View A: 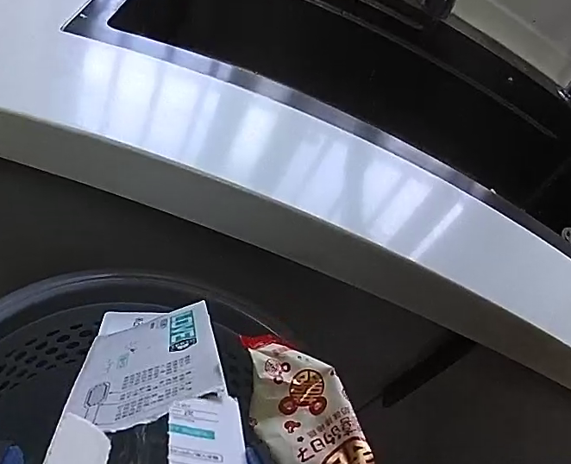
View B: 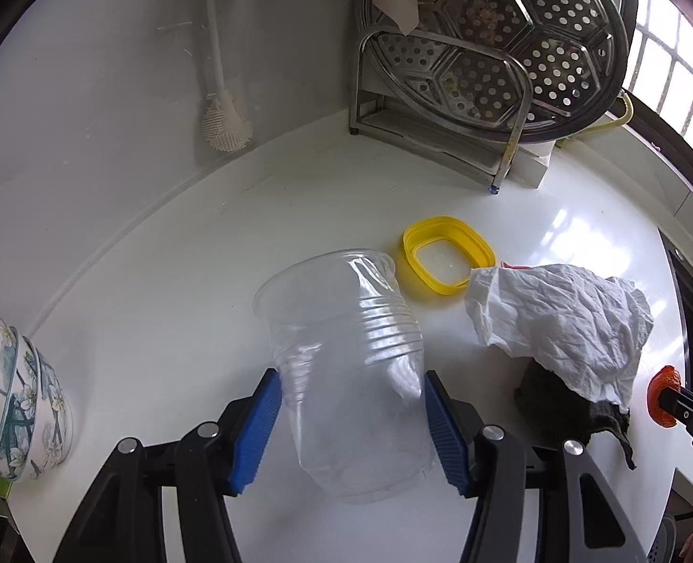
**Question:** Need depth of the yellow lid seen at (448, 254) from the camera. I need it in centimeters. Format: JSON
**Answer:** {"value_cm": 24.2}

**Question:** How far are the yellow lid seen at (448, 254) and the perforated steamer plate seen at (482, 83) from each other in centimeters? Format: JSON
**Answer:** {"value_cm": 20.4}

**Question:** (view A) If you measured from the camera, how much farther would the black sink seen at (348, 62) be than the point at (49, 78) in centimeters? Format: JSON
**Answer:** {"value_cm": 43.3}

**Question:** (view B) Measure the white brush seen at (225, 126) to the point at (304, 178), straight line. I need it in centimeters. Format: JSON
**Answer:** {"value_cm": 10.8}

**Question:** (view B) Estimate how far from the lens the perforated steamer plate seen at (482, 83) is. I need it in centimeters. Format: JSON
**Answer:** {"value_cm": 23.7}

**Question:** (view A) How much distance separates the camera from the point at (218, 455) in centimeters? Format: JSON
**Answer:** {"value_cm": 11.5}

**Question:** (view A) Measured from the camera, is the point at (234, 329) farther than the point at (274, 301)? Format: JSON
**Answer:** {"value": false}

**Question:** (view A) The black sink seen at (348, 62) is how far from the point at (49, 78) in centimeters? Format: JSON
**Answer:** {"value_cm": 50.9}

